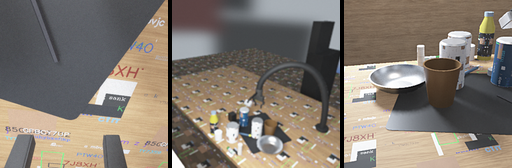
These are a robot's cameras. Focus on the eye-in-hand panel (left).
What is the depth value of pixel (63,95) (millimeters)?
Its depth is about 223 mm.
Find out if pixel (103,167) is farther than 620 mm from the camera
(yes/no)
No
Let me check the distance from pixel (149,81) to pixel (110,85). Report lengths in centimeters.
Around 4.3 cm.
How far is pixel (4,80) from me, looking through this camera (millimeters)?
Depth: 209 mm.
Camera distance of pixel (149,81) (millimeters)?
I'd say 211 mm.
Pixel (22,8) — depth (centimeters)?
About 15.9 cm.
